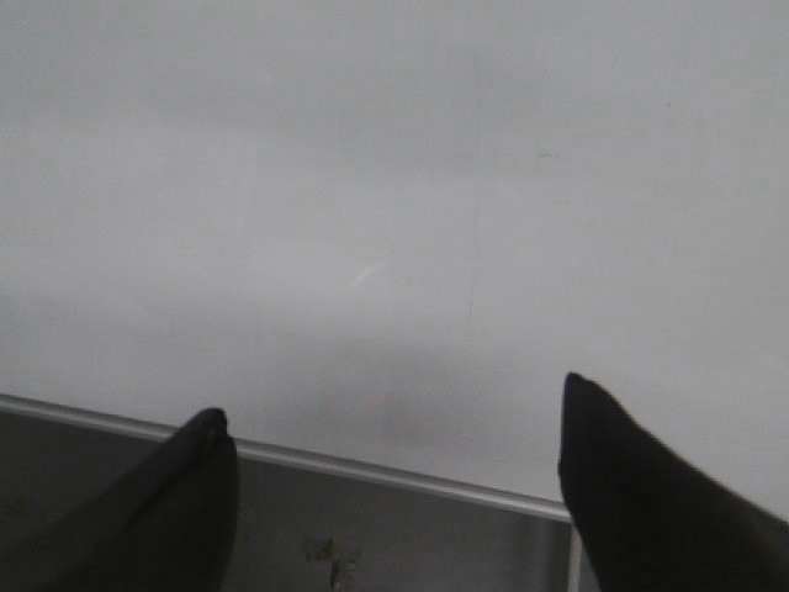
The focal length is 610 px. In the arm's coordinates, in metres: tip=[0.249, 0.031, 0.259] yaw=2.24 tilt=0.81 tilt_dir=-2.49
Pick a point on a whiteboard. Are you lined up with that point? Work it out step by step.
Whiteboard: pixel (351, 222)
Going straight down, the gripper lands at: (393, 567)
Offset right in the picture: about -0.022 m
Offset up in the picture: about 0.145 m
Picture right, in the arm's axes = (cos(yaw), sin(yaw)) = (cos(2.24), sin(2.24)) = (-0.620, 0.784)
Picture up, in the arm's axes = (-sin(yaw), cos(yaw)) = (-0.784, -0.620)
Move = offset right * picture right + offset up * picture up = -0.022 * (-0.620, 0.784) + 0.145 * (-0.784, -0.620) = (-0.100, -0.107) m
New position = tip + move = (0.249, 0.031) + (-0.100, -0.107) = (0.149, -0.076) m
Distance to move = sqrt((-0.100)^2 + (-0.107)^2) = 0.146 m
Lined up (within 0.02 m)? 0.146 >= 0.02, so no
